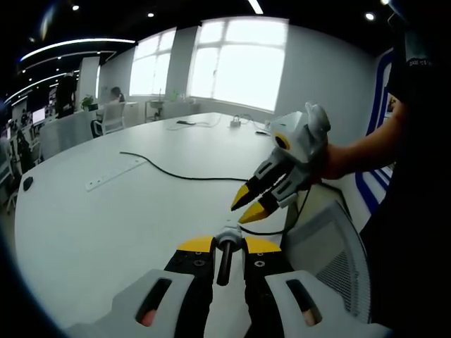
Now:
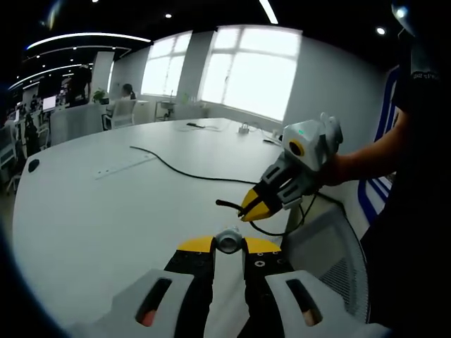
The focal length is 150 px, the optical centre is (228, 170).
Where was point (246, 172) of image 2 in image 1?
[240, 168]
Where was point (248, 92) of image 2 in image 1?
[237, 84]
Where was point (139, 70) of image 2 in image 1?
[125, 72]
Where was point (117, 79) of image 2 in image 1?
[104, 83]
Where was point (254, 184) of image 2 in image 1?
[247, 181]
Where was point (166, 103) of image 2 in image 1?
[155, 103]
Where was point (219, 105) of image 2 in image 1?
[209, 100]
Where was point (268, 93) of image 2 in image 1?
[258, 84]
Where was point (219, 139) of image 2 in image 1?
[210, 135]
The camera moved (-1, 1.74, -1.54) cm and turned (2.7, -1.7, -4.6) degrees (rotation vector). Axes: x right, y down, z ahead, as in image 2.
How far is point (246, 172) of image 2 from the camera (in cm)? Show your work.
Same point in image 1: (240, 168)
Lens distortion: small
Corrected for the turn = (240, 168) rotated by (-2.7, 1.7, 4.6) degrees = (244, 176)
Parallax in y = 176 − 172 = 4 px, too small to triangulate
Depth by eye ≈ 67.7 cm
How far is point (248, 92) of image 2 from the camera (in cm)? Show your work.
Same point in image 1: (237, 84)
Lens distortion: too large to triangulate
Depth by eye ≈ 249.2 cm
